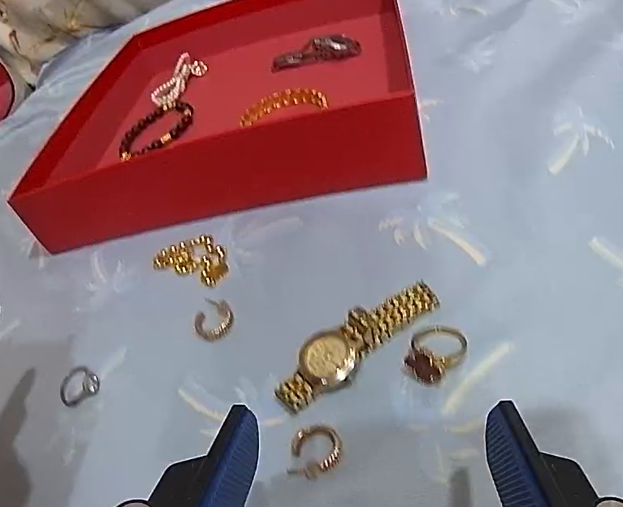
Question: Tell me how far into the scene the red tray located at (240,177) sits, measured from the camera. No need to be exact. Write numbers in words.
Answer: twenty-five centimetres

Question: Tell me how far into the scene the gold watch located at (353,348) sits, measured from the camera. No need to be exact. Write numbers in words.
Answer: eighteen centimetres

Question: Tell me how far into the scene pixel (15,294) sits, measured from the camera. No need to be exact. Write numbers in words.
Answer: twenty-eight centimetres

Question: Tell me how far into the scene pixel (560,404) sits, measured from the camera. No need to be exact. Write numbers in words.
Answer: fifteen centimetres

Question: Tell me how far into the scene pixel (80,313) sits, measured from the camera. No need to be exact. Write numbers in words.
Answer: twenty-five centimetres

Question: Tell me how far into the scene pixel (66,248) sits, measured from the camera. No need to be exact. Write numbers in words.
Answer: twenty-nine centimetres

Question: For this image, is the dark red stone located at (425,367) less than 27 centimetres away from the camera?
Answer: yep

